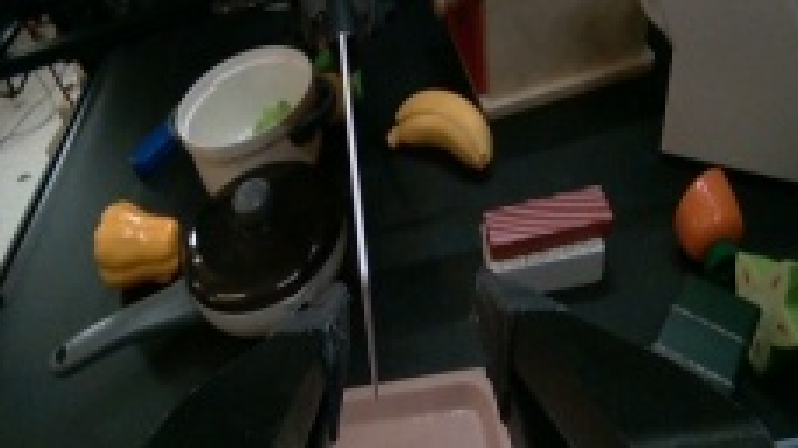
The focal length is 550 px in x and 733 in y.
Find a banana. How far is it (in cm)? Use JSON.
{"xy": [428, 117], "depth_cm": 44.5}
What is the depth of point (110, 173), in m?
0.543
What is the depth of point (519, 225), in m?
0.342
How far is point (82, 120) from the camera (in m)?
0.625
